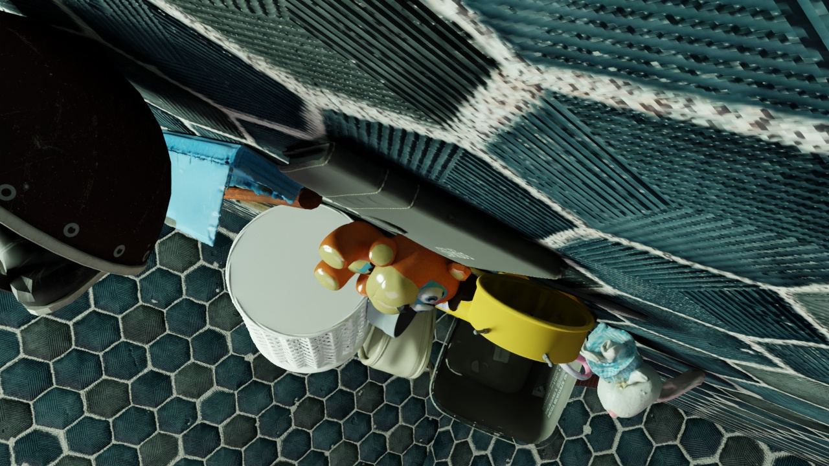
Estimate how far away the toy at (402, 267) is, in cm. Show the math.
Opposite edges: (320, 243), (458, 304)
Physical span ≈ 16.2 cm
Span in the image = sqrt((458 - 320)^2 + (304 - 243)^2) = 151 px
Focal length ≈ 590 px
Depth = focal length * physical span / span in the image = 590 * 16.2 / 151 = 63.3 cm
